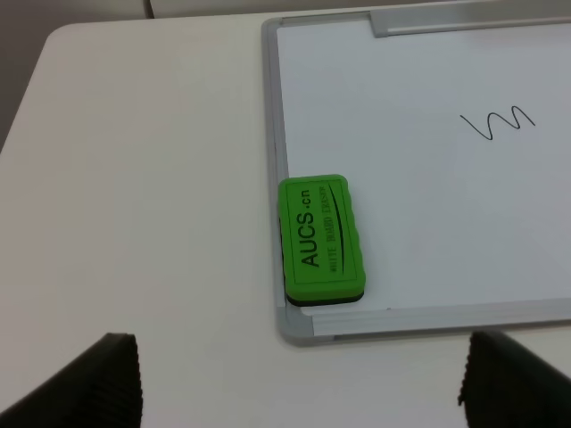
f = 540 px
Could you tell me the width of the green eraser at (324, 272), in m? 0.057 meters or so.
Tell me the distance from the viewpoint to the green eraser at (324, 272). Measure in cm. 39.3 centimeters from the camera.
